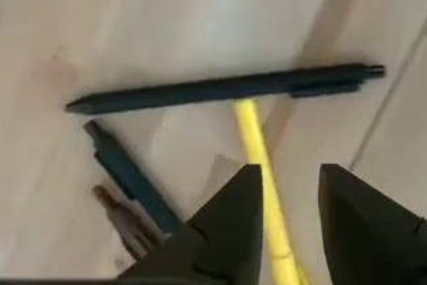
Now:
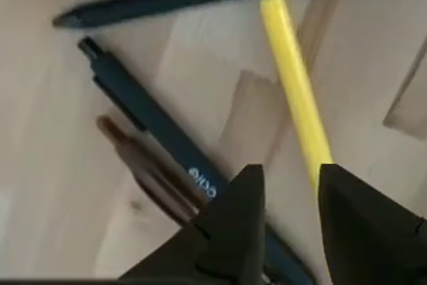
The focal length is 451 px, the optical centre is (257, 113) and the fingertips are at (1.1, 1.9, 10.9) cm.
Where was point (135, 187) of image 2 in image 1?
[120, 245]
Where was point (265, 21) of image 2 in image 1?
[237, 117]
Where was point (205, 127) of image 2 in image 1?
[184, 199]
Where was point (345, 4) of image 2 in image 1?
[299, 114]
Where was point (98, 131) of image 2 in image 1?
[93, 198]
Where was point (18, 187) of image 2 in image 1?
[15, 241]
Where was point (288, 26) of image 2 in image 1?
[255, 123]
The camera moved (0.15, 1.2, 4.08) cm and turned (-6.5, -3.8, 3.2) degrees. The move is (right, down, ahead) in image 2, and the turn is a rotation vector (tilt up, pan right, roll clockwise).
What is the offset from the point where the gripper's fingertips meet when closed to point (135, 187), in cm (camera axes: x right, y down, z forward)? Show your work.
Match in image 1: (120, 245)
Lens distortion: small
With the camera's turn undone = (120, 245) rotated by (6.5, 3.8, -3.2) degrees = (161, 196)
Shift in x = 161 - 135 = 26 px
Pixels from centre = 161 - 257 = -96 px
Depth = (focal length * move right - pixels from centre * move ahead) / shift = (451 * 0.15 - (-96) * 4.08) / 26 = (67.65 - (-391.68)) / 26 = 459.33 / 26 = 17.7 cm
Right of the camera = (x - centre x) * depth / focal length = (135 - 257) * 17.7 / 451 = -4.8 cm
Down from the camera = (y - centre y) * depth / focal length = (187 - 113) * 17.7 / 451 = 2.9 cm
From the fingertips = (right, down, depth) - fingertips = (-4.8, 2.9, 17.7) - (1.1, 1.9, 10.9) = (-5.9, 1.0, 6.8) cm
Is that point where the fingertips would close? no
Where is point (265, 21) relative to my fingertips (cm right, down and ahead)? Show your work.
Match in image 1: (237, 117)
Lens distortion: small
With the camera's turn undone = (237, 117) rotated by (6.5, 3.8, -3.2) degrees = (266, 66)
Shift in y = 66 - 21 = 45 px
Pixels from centre = 66 - 113 = -47 px
Depth = (focal length * move down - pixels from centre * move ahead) / shift = (451 * 1.2 - (-47) * 4.08) / 45 = (541.2 - (-191.76)) / 45 = 732.96 / 45 = 16.3 cm
Right of the camera = (x - centre x) * depth / focal length = (265 - 257) * 16.3 / 451 = 0.3 cm
Down from the camera = (y - centre y) * depth / focal length = (21 - 113) * 16.3 / 451 = -3.3 cm
From the fingertips = (right, down, depth) - fingertips = (0.3, -3.3, 16.3) - (1.1, 1.9, 10.9) = (-0.8, -5.2, 5.4) cm
Is that point where the fingertips would close? no
